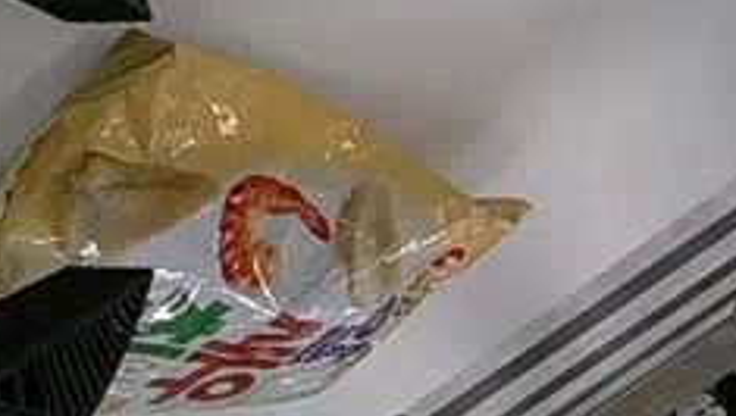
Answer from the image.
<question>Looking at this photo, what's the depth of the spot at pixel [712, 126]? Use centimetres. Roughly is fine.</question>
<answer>51 centimetres</answer>
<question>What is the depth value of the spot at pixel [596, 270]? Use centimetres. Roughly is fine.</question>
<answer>63 centimetres</answer>
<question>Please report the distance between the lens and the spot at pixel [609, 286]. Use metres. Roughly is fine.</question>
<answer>3.46 metres</answer>
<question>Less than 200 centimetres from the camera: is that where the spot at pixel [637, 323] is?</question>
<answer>no</answer>
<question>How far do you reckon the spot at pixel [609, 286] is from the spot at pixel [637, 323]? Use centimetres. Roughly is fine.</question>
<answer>113 centimetres</answer>
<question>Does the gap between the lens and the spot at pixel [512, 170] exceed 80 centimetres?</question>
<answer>no</answer>
